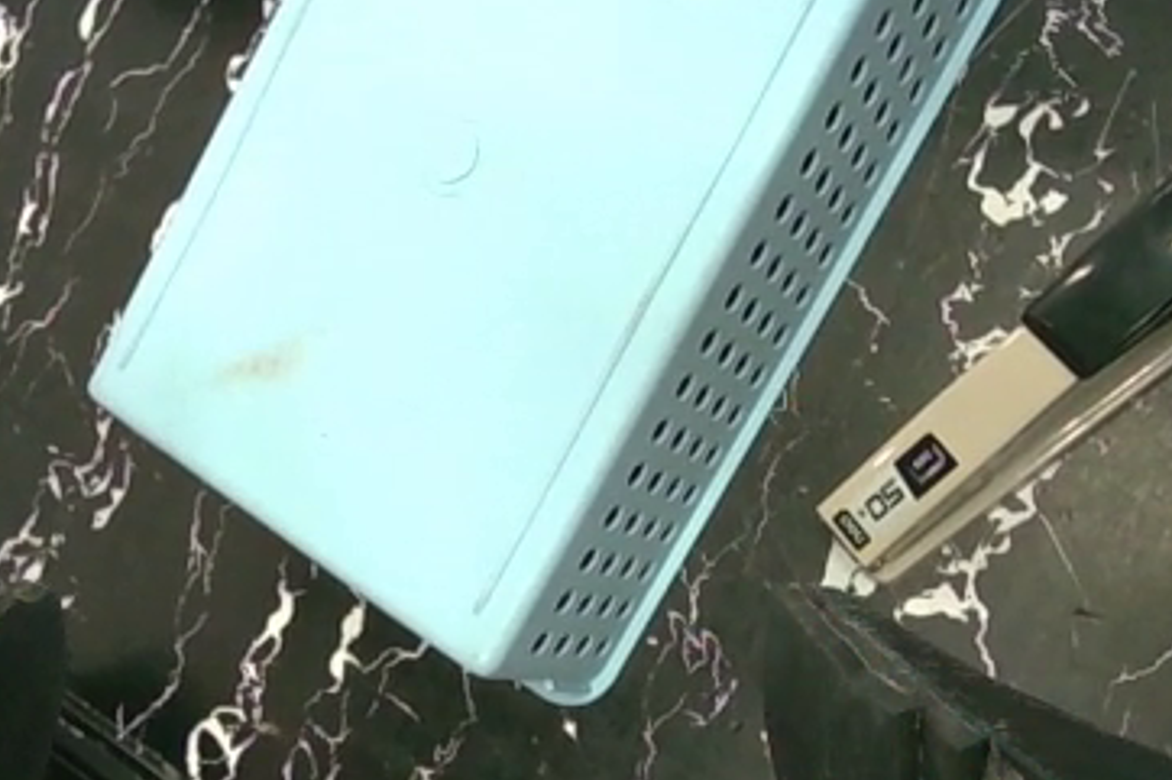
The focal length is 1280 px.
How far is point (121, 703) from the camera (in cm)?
53.8
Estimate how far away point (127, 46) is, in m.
0.585
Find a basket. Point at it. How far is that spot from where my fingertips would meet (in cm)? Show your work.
Where the fingertips would meet: pixel (408, 609), depth ≈ 14.9 cm
Basket: pixel (581, 114), depth ≈ 37.9 cm
Ahead = object depth - fingertip depth = 37.9 - 14.9 = 23.0 cm
Right of the fingertips ≈ 3.9 cm
Down from the fingertips ≈ -12.1 cm
Total distance = sqrt(ahead^2 + right^2 + down^2) = sqrt(23.0^2 + 3.9^2 + (-12.1)^2) = 26.3 cm
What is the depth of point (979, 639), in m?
0.389
